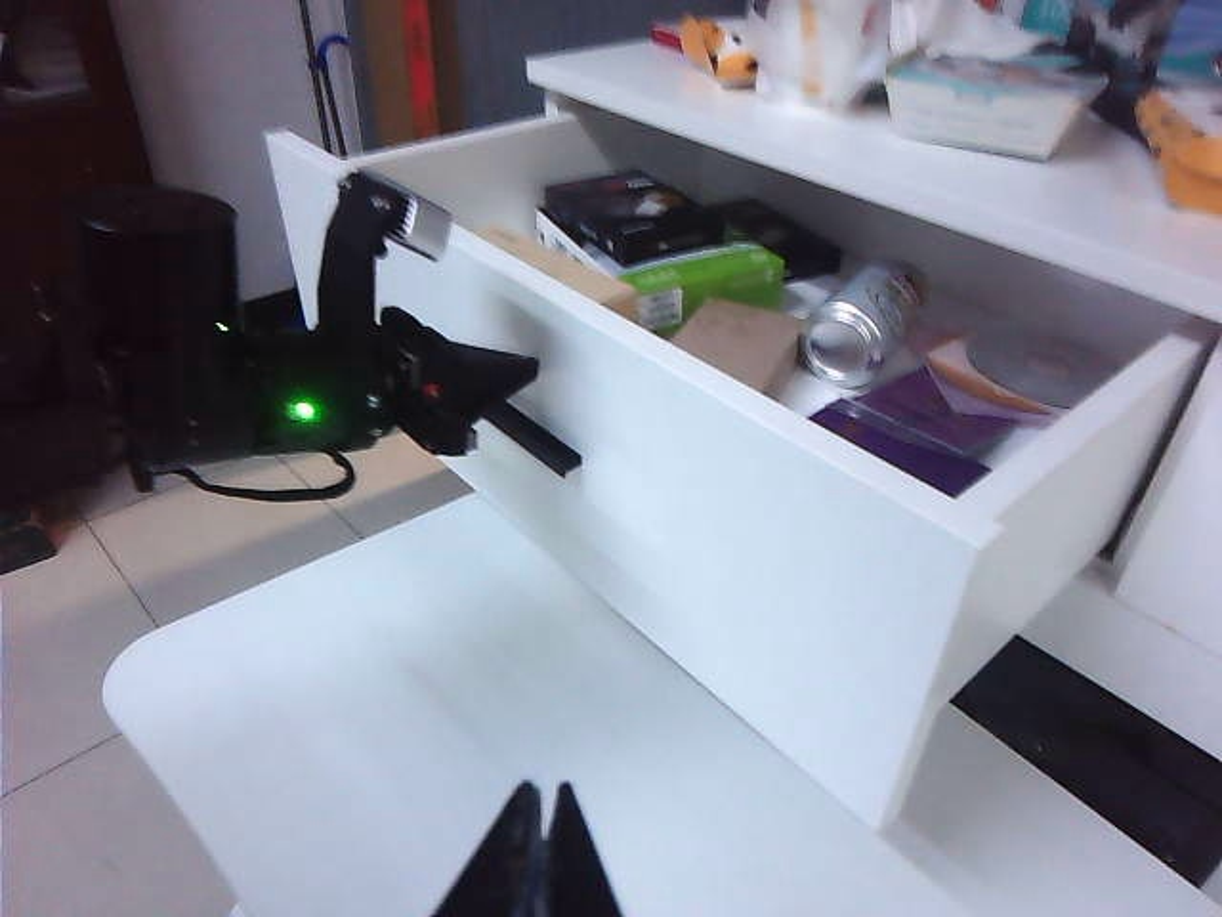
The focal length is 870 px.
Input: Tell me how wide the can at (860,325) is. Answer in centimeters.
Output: 6.1 cm.
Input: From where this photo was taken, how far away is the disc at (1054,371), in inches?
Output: 23.4 in.
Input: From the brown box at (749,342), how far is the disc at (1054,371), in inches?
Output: 8.2 in.
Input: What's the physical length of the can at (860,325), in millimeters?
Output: 114 mm.
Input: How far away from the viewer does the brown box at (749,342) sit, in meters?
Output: 0.652 m.
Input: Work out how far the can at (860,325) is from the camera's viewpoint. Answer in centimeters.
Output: 62.3 cm.
